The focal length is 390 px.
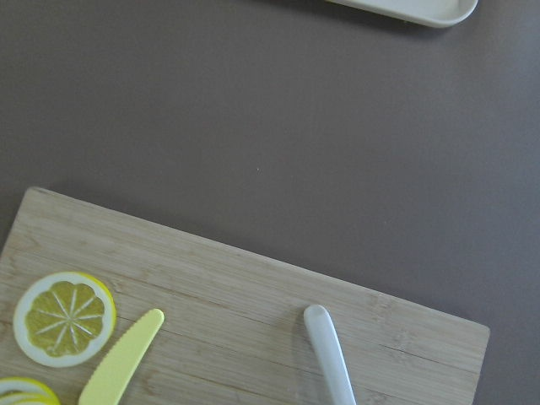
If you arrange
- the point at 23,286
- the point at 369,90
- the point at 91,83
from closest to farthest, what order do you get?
the point at 23,286, the point at 91,83, the point at 369,90

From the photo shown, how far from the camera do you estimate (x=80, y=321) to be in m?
0.241

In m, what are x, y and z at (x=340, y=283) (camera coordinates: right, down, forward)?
(0.048, 0.054, 0.270)

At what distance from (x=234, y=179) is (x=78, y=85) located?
128mm

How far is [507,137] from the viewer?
0.312 meters

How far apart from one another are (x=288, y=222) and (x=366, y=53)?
0.475 ft

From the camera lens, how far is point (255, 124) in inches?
11.33

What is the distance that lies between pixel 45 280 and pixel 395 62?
0.954 ft

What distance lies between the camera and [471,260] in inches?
11.75

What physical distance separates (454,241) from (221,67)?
8.60 inches

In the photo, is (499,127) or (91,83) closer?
(91,83)

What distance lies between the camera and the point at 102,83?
10.90 inches

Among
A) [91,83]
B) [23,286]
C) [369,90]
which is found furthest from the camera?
[369,90]

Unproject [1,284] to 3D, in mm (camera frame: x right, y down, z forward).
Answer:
(-166, 49, 240)

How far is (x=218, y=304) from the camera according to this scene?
25.7cm

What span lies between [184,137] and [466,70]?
228 millimetres

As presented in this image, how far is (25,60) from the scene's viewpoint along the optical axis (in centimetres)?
27.2

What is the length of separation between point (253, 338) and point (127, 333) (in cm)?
7.9

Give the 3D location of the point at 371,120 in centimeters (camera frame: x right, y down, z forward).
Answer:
(7.7, -6.4, 29.9)

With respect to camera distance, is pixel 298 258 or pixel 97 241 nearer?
pixel 97 241

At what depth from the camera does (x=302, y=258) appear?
283 millimetres

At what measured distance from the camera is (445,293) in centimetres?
29.4
